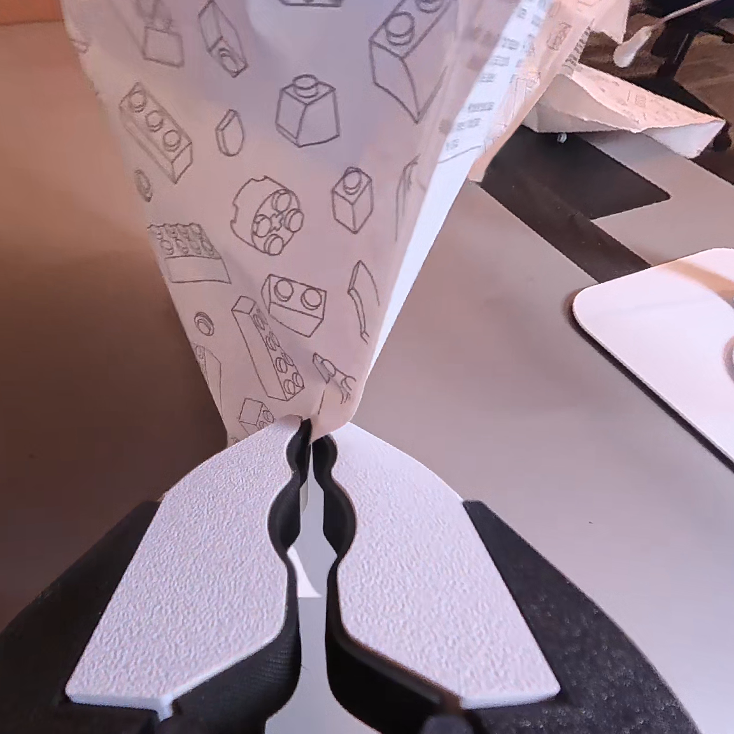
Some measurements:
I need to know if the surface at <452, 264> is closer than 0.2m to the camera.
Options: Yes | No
No
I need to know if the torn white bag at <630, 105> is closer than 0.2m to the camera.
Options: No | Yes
No
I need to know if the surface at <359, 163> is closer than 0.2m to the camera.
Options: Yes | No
Yes
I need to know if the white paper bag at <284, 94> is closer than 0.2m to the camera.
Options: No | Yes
Yes
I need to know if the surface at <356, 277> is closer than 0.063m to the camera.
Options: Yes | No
No
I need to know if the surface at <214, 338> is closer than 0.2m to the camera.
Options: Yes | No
Yes
